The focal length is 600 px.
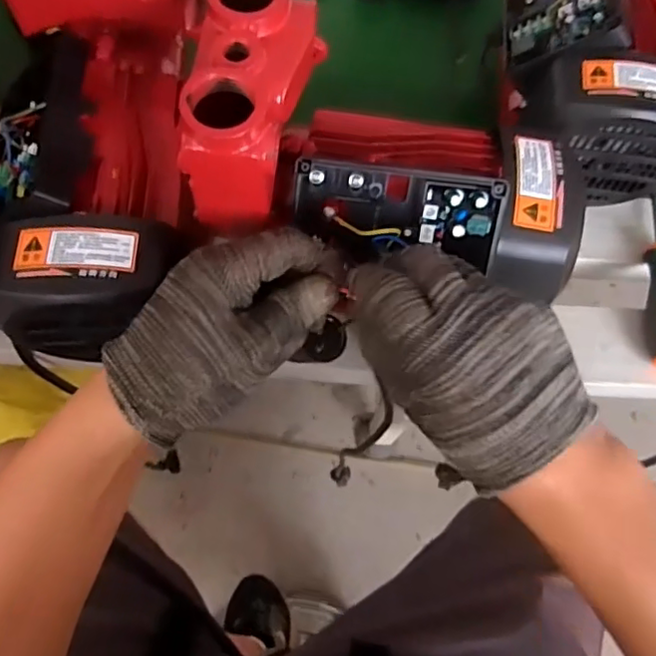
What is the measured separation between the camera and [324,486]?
113.0 centimetres

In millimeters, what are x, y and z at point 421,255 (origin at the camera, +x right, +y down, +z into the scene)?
(46, -36, 294)

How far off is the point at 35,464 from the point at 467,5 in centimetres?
53.7

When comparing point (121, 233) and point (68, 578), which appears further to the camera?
point (121, 233)

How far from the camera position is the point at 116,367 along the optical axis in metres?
0.291

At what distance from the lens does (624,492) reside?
296 mm

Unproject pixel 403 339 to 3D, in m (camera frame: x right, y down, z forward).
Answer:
(0.035, 0.005, 0.280)

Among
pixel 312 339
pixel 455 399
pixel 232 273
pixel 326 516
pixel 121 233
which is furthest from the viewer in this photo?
pixel 326 516

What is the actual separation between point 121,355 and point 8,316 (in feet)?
0.321

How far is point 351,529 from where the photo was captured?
112.8 cm

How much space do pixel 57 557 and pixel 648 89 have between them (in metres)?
0.449

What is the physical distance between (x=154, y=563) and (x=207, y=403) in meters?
0.392

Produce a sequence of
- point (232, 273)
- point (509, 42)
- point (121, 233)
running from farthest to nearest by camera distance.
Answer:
1. point (509, 42)
2. point (121, 233)
3. point (232, 273)

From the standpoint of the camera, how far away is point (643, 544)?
28.9cm

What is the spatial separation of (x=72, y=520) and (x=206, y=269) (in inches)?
5.32

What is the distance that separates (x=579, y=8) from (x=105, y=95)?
0.338 metres

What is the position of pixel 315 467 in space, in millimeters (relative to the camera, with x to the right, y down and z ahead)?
(-23, 251, 1132)

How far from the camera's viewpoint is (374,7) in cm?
57.4

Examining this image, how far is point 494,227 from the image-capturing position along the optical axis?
1.155ft

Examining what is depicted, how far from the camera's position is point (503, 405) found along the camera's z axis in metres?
0.279

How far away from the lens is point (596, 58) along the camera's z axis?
40.5 centimetres

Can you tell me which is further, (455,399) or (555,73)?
(555,73)

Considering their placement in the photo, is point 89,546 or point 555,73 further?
point 555,73
